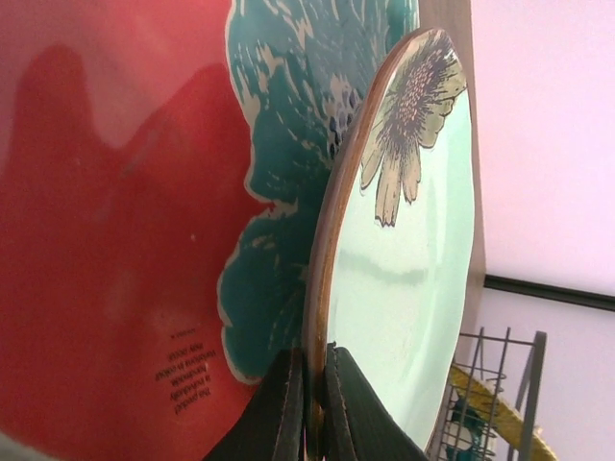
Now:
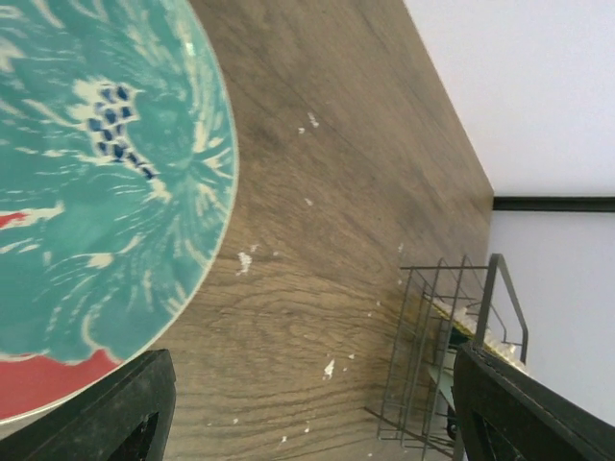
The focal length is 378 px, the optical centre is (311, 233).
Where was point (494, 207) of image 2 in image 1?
[485, 284]
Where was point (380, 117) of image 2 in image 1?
hidden
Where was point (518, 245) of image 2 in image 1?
[503, 325]
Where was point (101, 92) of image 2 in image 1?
[342, 93]
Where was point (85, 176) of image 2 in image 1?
[317, 177]
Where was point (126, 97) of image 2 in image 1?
[353, 105]
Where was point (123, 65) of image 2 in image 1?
[360, 72]
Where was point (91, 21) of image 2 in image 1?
[355, 21]
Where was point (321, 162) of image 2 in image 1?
hidden
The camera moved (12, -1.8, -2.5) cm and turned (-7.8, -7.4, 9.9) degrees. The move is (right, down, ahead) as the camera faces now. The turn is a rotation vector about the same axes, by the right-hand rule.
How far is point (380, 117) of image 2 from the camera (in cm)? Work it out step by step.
Match in image 1: hidden, so can't triangulate
Depth by eye ≈ 42.8 cm
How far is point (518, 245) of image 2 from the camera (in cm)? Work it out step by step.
Match in image 1: (503, 325)
Lens distortion: small
Corrected for the turn = (503, 325) rotated by (7.8, 7.4, -9.9) degrees = (574, 237)
Parallax in x = 574 - 518 = 56 px
Pixels from centre = 574 - 311 = 263 px
Depth = (focal length * move right - pixels from centre * move ahead) / parallax = (378 * 12 - 263 * (-2.5)) / 56 = (4536 - (-657.5)) / 56 = 5193.5 / 56 = 92.7 cm
